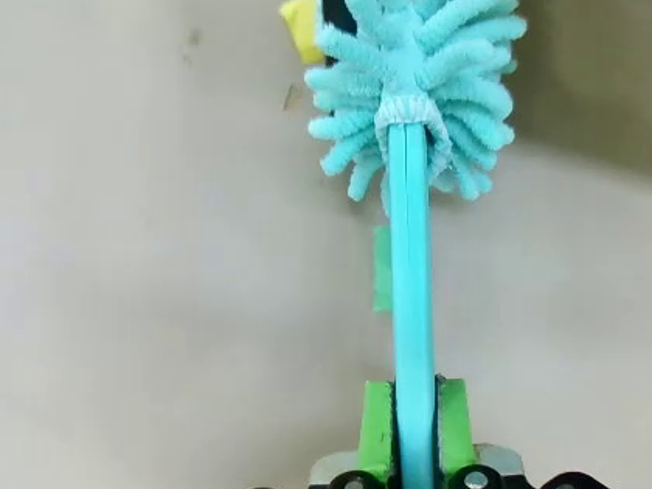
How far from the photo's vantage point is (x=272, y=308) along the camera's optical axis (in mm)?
235

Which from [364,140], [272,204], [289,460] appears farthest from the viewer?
[272,204]

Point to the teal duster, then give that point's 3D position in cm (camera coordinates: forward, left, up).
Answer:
(416,72), at (14.0, -2.3, 4.5)

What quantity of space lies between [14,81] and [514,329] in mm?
279

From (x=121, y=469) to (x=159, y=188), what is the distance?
126mm

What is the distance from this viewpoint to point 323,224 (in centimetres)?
24.1

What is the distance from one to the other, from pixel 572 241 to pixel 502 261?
35 millimetres

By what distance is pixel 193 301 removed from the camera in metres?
0.24

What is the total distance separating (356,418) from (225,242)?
9.2 cm

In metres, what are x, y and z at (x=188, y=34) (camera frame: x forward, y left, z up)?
(0.261, 0.069, 0.103)

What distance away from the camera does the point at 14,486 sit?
223 millimetres

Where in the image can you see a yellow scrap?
(298, 25)

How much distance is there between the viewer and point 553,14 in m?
0.26

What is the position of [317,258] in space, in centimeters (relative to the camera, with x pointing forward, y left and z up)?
(23.8, 0.4, -0.6)

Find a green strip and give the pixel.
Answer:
[381,267]

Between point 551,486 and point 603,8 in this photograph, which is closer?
point 551,486

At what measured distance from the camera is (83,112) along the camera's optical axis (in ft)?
0.84

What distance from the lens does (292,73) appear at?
25.4 cm

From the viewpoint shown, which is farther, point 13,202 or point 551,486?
point 13,202

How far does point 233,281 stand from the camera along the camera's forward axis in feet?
0.78
